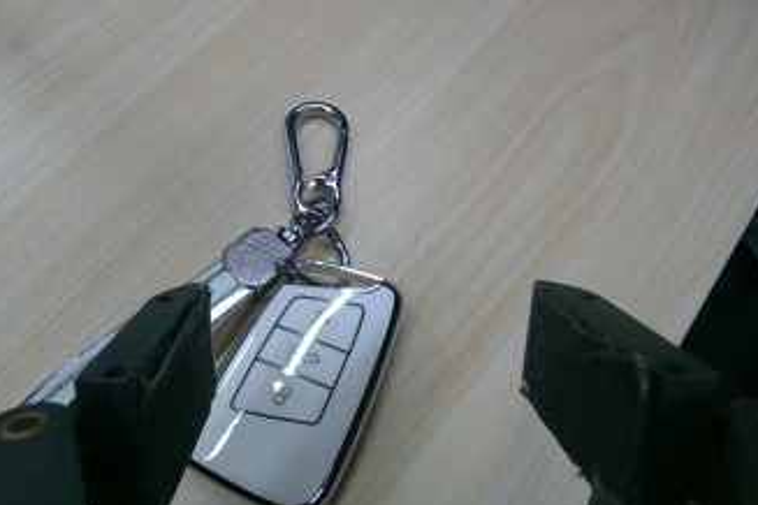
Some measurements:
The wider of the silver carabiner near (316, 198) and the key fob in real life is the key fob.
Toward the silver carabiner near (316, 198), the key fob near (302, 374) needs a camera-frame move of 0.3 centimetres right, 5.1 centimetres up and 3.2 centimetres forward.
